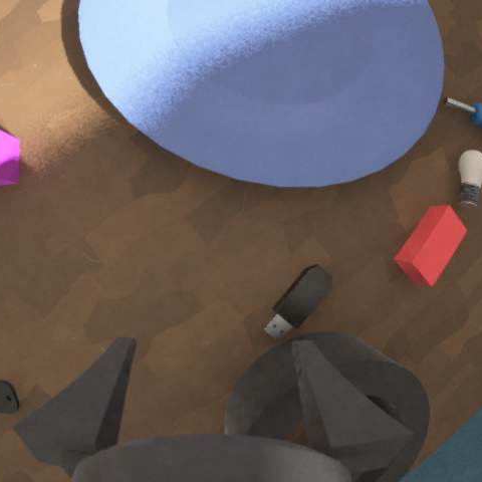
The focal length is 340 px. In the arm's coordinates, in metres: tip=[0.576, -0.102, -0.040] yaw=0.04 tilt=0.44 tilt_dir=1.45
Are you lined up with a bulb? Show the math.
Bulb: at (471, 177)
Where the gripper would land: (207, 314)
Offset right in the image ~ 0.170 m
Offset up in the image ~ 0.085 m
Image right, in the arm's axes = (cos(yaw), sin(yaw)) = (cos(0.04), sin(0.04)) = (0.999, 0.040)
Image up, in the arm's axes = (-sin(yaw), cos(yaw)) = (-0.040, 0.999)
Move = offset right * image right + offset up * image up = 0.170 * (0.999, 0.040) + 0.085 * (-0.040, 0.999) = (0.166, 0.092) m
New position = tip + move = (0.576, -0.102) + (0.166, 0.092) = (0.742, -0.010) m
Length of the move = sqrt(0.166**2 + 0.092**2) = 0.190 m
Lined up (within 0.02 m)? 0.190 >= 0.02, so no
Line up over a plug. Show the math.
Plug: at (298, 301)
Where the gripper would land: (207, 314)
Offset right in the image ~ 0.048 m
Offset up in the image ~ 0.008 m
Image right, in the arm's axes = (cos(yaw), sin(yaw)) = (cos(0.04), sin(0.04)) = (0.999, 0.040)
Image up, in the arm's axes = (-sin(yaw), cos(yaw)) = (-0.040, 0.999)
Move = offset right * image right + offset up * image up = 0.048 * (0.999, 0.040) + 0.008 * (-0.040, 0.999) = (0.048, 0.010) m
New position = tip + move = (0.576, -0.102) + (0.048, 0.010) = (0.624, -0.092) m
Length of the move = sqrt(0.048**2 + 0.010**2) = 0.049 m
Lined up before the move (within 0.02 m)? 0.049 >= 0.02, so no
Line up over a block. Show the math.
Block: at (431, 245)
Where the gripper would land: (207, 314)
Offset right in the image ~ 0.129 m
Offset up in the image ~ 0.040 m
Image right, in the arm's axes = (cos(yaw), sin(yaw)) = (cos(0.04), sin(0.04)) = (0.999, 0.040)
Image up, in the arm's axes = (-sin(yaw), cos(yaw)) = (-0.040, 0.999)
Move = offset right * image right + offset up * image up = 0.129 * (0.999, 0.040) + 0.040 * (-0.040, 0.999) = (0.127, 0.045) m
New position = tip + move = (0.576, -0.102) + (0.127, 0.045) = (0.703, -0.057) m
Length of the move = sqrt(0.127**2 + 0.045**2) = 0.135 m
Lined up before the move (within 0.02 m)? 0.135 >= 0.02, so no
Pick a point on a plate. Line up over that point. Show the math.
Plate: at (271, 81)
Where the gripper would land: (207, 314)
Offset right in the image ~ 0.033 m
Offset up in the image ~ 0.131 m
Image right, in the arm's axes = (cos(yaw), sin(yaw)) = (cos(0.04), sin(0.04)) = (0.999, 0.040)
Image up, in the arm's axes = (-sin(yaw), cos(yaw)) = (-0.040, 0.999)
Move = offset right * image right + offset up * image up = 0.033 * (0.999, 0.040) + 0.131 * (-0.040, 0.999) = (0.028, 0.132) m
New position = tip + move = (0.576, -0.102) + (0.028, 0.132) = (0.604, 0.030) m
Length of the move = sqrt(0.028**2 + 0.132**2) = 0.135 m
Lined up before the move (within 0.02 m)? 0.135 >= 0.02, so no
